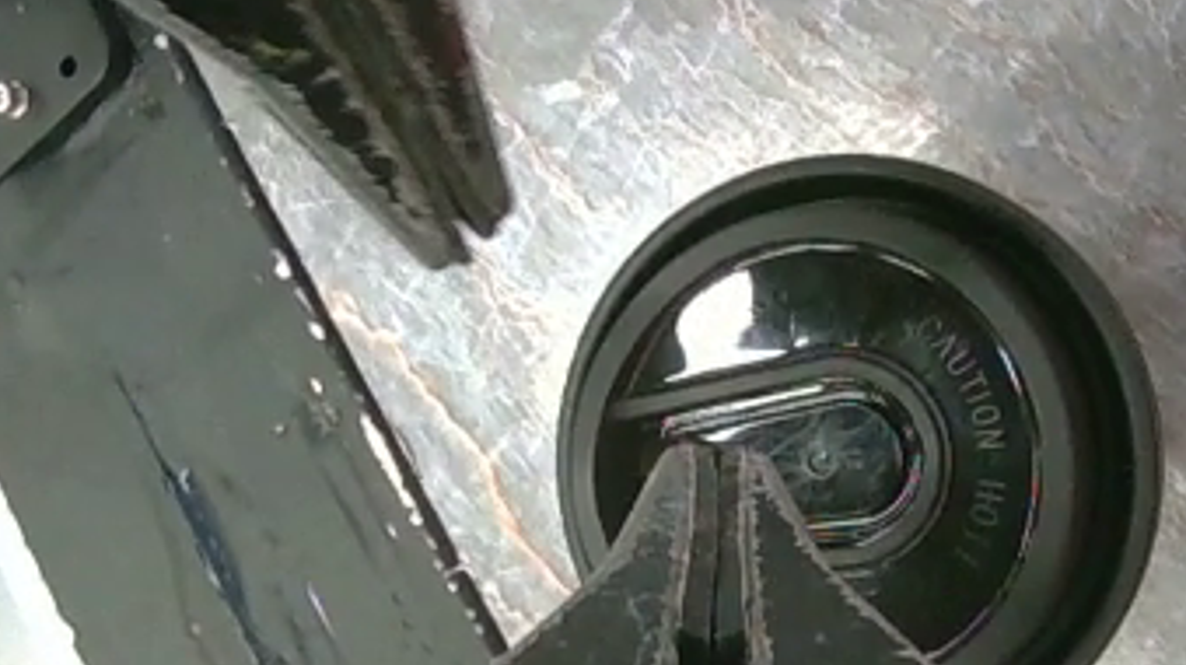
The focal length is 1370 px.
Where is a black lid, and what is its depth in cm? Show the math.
Pixel: (858, 320)
Edge pixels: (595, 313), (1155, 503)
Apparent span = √((1155 - 595)² + (503 - 313)²) = 591 px
Actual span ≈ 8.2 cm
Distance = focal length · actual span / apparent span = 1370 · 8.2 / 591 = 19.0 cm
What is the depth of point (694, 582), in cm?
10.5
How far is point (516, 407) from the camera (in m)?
0.328
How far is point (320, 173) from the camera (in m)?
0.352
